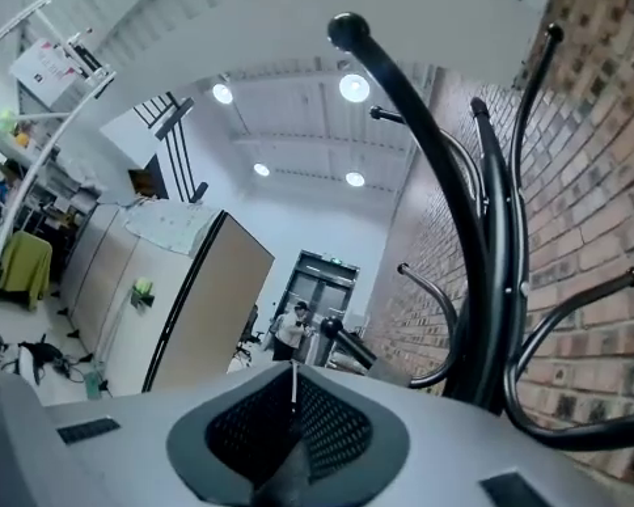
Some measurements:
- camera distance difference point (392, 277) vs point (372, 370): 8.5ft
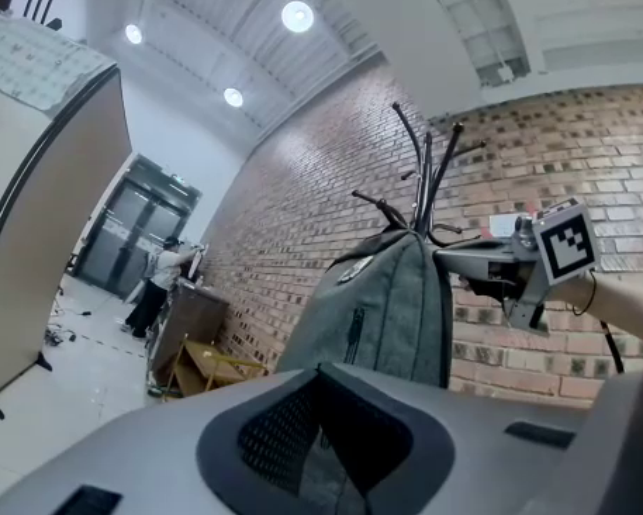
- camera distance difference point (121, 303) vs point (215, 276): 2.3ft
